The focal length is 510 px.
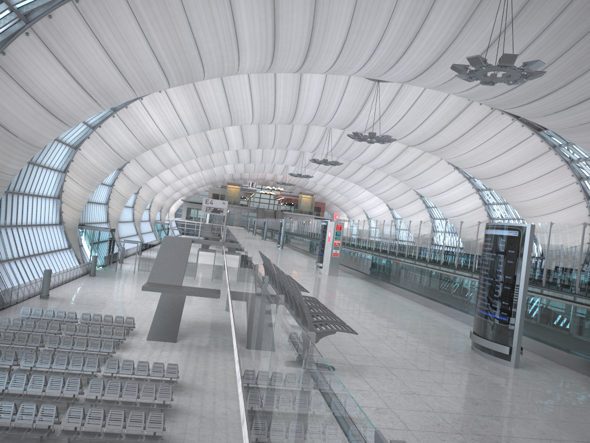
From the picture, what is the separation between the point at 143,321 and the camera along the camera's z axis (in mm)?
29451

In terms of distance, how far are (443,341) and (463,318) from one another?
97.6 inches

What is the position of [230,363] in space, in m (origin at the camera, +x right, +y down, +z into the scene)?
(-2.91, 6.41, 23.14)

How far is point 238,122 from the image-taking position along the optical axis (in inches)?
1912

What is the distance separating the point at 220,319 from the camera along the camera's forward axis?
32716 millimetres

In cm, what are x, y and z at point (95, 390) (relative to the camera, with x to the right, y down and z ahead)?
(-648, 550, 1663)

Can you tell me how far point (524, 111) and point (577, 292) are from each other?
28827mm

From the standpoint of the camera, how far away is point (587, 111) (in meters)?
31.7

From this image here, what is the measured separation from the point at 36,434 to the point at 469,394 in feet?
39.6

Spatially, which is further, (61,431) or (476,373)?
(61,431)

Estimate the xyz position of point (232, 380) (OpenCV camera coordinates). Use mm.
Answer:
(-2530, 6423, 20675)

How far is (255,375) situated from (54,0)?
77.7 feet

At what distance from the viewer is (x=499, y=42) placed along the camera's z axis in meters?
27.6

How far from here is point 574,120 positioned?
33278 millimetres

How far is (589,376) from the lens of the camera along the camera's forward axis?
668cm

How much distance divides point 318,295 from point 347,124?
39832 mm

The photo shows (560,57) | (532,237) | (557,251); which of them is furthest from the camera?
(560,57)

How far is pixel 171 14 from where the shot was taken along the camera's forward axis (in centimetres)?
2440

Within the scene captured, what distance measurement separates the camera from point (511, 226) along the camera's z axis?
6878 mm

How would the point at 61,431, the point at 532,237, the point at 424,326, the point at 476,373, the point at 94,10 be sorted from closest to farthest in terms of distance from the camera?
the point at 476,373
the point at 532,237
the point at 424,326
the point at 61,431
the point at 94,10

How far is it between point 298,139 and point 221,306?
32.0 m

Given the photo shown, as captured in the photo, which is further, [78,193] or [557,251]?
[78,193]
